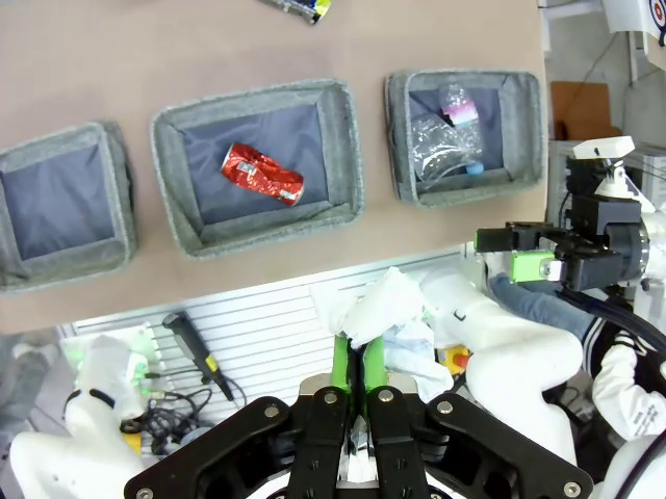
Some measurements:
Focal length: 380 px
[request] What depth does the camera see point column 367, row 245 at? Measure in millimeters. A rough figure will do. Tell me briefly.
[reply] Its depth is about 674 mm.
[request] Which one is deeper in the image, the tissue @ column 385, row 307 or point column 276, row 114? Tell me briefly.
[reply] The more distant is point column 276, row 114.
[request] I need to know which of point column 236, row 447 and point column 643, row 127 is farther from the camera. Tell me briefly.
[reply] Point column 643, row 127 is deeper.
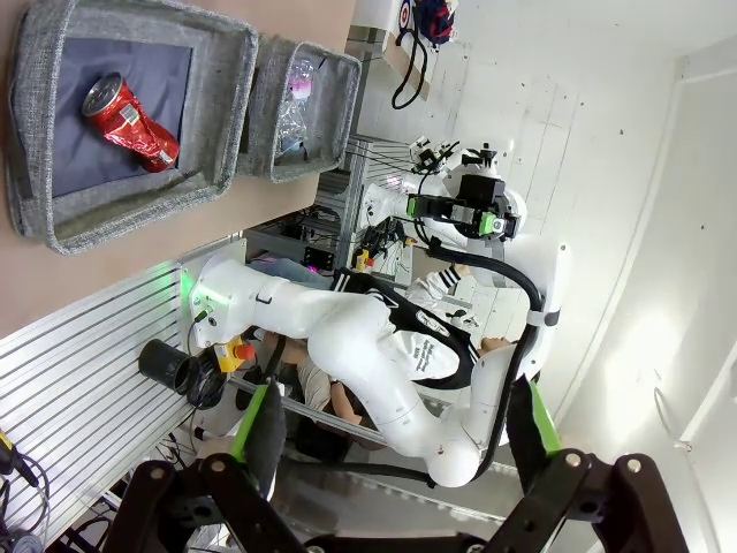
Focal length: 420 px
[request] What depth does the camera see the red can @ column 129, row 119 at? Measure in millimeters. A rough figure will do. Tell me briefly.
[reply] Its depth is about 338 mm.
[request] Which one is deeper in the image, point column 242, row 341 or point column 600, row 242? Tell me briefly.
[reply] The more distant is point column 600, row 242.
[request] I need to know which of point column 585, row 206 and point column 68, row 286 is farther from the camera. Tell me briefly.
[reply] Point column 585, row 206 is deeper.
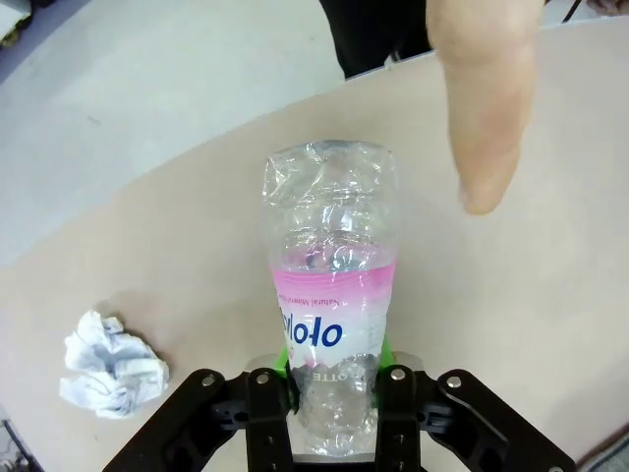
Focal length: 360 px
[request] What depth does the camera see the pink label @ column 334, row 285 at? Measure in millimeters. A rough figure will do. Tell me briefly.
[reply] Its depth is about 103 mm.
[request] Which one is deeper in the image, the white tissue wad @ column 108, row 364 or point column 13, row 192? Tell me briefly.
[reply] The more distant is point column 13, row 192.
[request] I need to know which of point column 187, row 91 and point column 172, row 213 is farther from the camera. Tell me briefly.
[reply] Point column 187, row 91 is deeper.
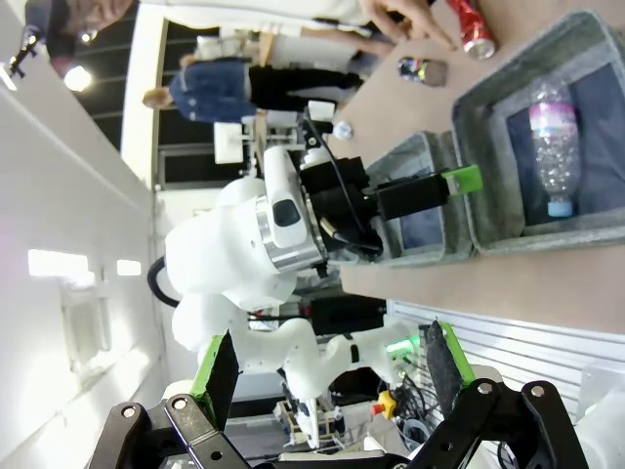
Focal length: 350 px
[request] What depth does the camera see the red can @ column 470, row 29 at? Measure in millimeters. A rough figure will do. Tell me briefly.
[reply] Its depth is about 444 mm.
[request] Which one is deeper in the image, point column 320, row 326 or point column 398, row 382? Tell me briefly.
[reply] The more distant is point column 320, row 326.
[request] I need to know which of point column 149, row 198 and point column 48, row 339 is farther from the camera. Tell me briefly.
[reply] Point column 149, row 198 is deeper.
